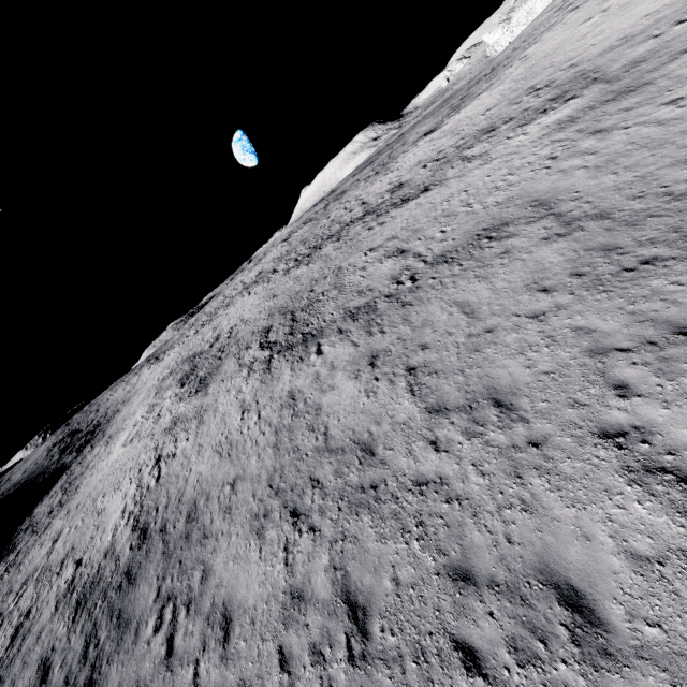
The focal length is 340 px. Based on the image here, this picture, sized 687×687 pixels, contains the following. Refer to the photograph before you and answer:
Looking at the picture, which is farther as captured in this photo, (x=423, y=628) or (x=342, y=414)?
(x=342, y=414)

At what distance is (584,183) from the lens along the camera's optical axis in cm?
1280

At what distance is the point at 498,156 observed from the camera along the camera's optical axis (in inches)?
777

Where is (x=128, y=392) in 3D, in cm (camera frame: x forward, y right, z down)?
(5975, -3744, 850)

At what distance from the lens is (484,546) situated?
22.1ft

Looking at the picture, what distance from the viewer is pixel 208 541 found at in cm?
1186

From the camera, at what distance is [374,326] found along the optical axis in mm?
15383

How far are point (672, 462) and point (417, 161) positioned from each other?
3335 cm

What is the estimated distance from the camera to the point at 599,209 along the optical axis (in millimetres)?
11367

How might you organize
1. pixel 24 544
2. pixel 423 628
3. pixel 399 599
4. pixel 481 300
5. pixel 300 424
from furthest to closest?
pixel 24 544 > pixel 300 424 > pixel 481 300 > pixel 399 599 > pixel 423 628

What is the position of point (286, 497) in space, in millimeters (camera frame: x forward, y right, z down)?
(11062, -1850, 4961)

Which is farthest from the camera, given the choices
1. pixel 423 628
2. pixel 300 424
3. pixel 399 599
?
pixel 300 424

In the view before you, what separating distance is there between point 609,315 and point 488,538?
6157 mm

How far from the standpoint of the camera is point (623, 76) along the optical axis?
638 inches

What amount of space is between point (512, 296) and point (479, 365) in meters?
2.86

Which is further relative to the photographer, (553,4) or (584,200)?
(553,4)

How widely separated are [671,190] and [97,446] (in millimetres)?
52809

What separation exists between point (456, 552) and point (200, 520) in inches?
401

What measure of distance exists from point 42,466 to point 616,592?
71400 millimetres

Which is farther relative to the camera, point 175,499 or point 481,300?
point 175,499

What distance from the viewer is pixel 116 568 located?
46.9 feet

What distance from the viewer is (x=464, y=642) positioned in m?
5.90

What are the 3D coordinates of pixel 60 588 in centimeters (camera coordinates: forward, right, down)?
(1630, -1342, 1164)
